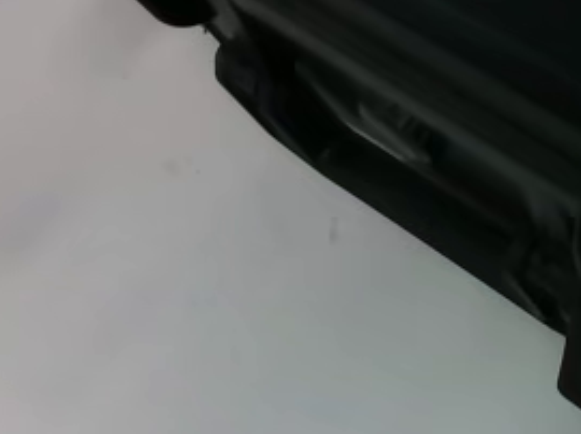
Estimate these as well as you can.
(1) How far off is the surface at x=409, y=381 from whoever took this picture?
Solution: 0.359 m
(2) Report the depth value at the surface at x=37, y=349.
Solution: 0.410 m
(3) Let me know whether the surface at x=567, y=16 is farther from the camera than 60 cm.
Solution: no
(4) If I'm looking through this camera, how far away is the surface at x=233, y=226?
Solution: 0.398 m
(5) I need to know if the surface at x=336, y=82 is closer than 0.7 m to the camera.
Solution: yes
